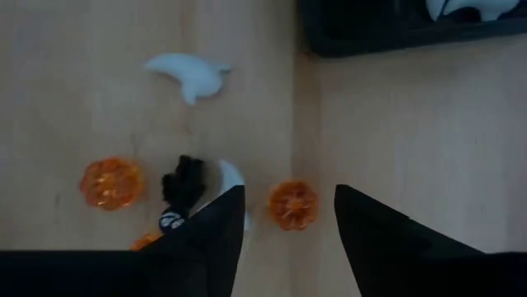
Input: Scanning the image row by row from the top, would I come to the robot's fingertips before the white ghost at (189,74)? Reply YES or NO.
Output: NO
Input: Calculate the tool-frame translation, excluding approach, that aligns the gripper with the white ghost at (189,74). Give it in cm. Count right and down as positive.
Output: [-4.4, -4.5]
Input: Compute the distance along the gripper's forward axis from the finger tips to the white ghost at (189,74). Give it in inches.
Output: 1.2
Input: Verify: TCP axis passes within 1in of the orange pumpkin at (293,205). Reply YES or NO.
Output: YES
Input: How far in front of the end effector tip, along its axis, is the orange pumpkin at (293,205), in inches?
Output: 0.4
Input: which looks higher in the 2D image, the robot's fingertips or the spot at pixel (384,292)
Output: the robot's fingertips
